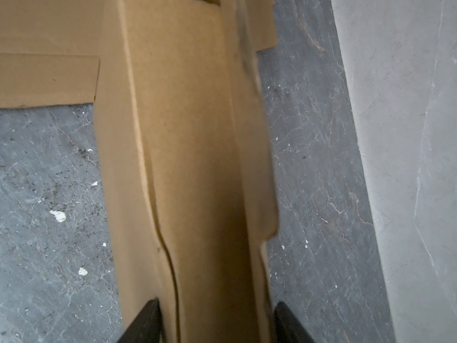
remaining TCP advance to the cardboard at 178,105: 2.0 cm
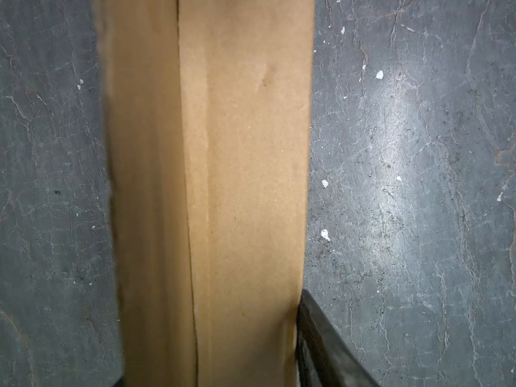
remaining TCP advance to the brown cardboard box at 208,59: 2.0 cm
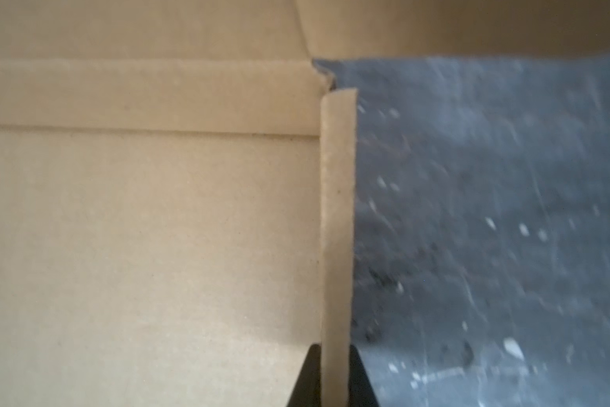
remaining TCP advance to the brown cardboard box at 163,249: 3.5 cm
